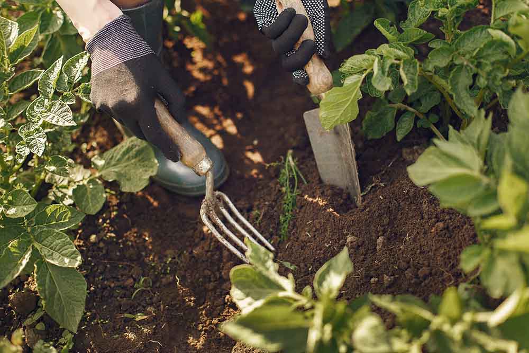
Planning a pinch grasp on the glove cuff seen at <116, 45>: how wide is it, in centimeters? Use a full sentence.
The true width of the glove cuff seen at <116, 45> is 6.8 centimeters.
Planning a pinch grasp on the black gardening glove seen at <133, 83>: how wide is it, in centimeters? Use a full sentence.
The true width of the black gardening glove seen at <133, 83> is 10.0 centimeters.
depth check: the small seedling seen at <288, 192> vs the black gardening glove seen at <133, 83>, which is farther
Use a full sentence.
Comparing the black gardening glove seen at <133, 83> and the small seedling seen at <288, 192>, the more distant object is the small seedling.
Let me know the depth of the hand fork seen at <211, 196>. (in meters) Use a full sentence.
The camera sees the hand fork seen at <211, 196> at a depth of 1.065 meters.
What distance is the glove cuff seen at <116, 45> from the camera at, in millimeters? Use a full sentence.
The glove cuff seen at <116, 45> is at a depth of 1012 millimeters.
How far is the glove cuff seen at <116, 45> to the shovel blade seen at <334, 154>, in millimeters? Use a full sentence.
The segment joining the glove cuff seen at <116, 45> and the shovel blade seen at <334, 154> has a length of 332 millimeters.
